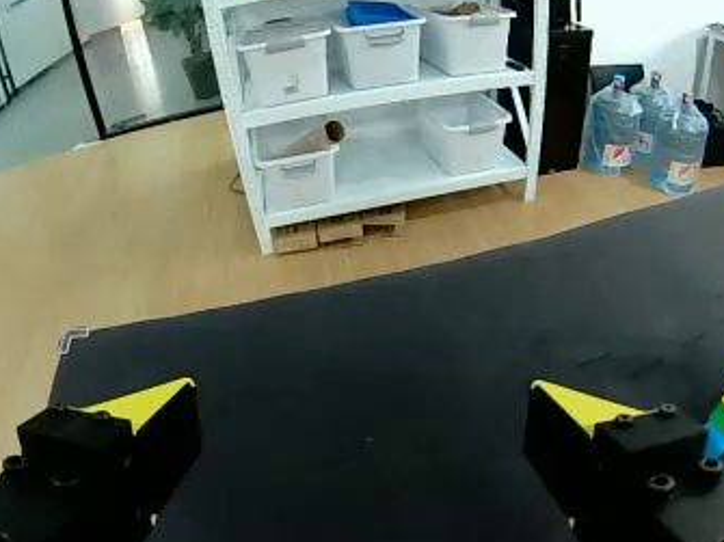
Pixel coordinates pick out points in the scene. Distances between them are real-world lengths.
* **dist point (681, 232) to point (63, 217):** 2.51m
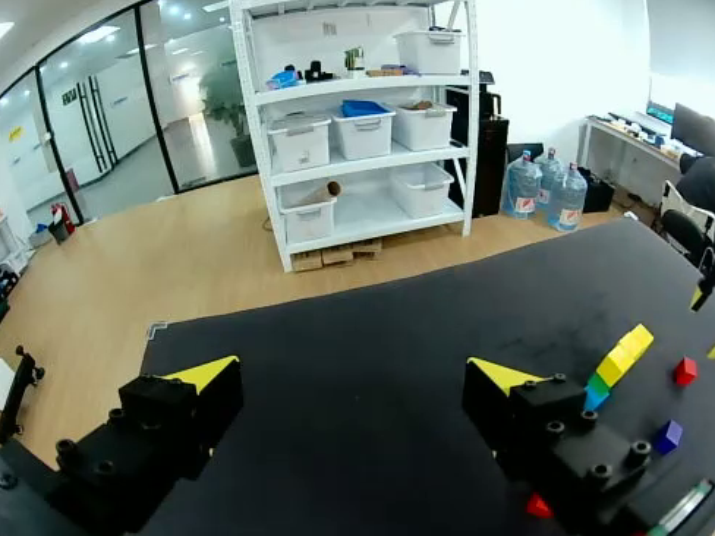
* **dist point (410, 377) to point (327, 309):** 0.17m
